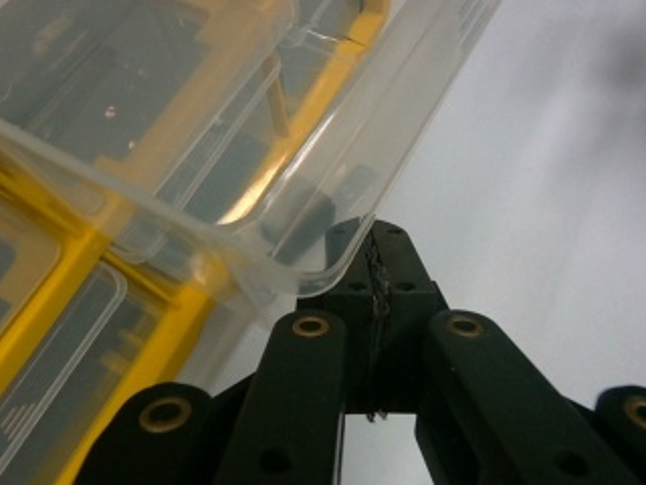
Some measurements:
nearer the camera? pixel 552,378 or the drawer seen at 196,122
drawer seen at 196,122
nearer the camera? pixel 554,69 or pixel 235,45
pixel 235,45
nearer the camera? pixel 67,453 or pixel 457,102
pixel 67,453
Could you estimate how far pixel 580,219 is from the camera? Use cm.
27.0
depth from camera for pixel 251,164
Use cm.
25.1
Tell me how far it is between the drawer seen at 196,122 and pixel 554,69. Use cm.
27.0
